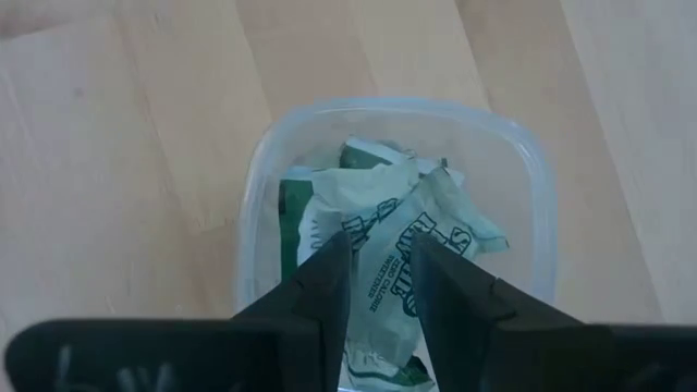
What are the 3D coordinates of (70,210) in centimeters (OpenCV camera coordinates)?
(-10.9, 0.6, 13.7)

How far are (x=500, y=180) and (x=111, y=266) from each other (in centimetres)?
16.2

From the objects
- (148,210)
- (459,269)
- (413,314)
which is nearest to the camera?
(459,269)

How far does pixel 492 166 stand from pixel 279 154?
9.0cm

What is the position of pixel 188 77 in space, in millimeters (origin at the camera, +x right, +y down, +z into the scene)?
(-65, -48, 143)

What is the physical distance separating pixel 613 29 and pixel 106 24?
21.7 cm

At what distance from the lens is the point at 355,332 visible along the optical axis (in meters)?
0.103

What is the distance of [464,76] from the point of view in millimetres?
150

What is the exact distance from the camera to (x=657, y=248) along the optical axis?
15.2 cm

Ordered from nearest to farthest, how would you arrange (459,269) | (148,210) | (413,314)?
(459,269)
(413,314)
(148,210)

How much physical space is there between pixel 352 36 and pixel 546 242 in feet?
0.394

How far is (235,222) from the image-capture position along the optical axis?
0.141 m

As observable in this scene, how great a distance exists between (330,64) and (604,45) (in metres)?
0.122

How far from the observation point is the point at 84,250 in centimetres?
13.7

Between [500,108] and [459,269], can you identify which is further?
[500,108]

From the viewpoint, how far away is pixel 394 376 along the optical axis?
103 mm

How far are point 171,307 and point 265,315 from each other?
0.100 meters

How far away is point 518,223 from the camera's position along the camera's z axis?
15.0 cm

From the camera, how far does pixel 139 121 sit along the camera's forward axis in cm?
14.1

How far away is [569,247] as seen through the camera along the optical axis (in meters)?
0.150

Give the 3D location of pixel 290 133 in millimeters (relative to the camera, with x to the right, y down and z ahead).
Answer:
(-24, -25, 144)

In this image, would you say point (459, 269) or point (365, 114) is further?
point (365, 114)

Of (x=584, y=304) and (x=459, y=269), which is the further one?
(x=584, y=304)
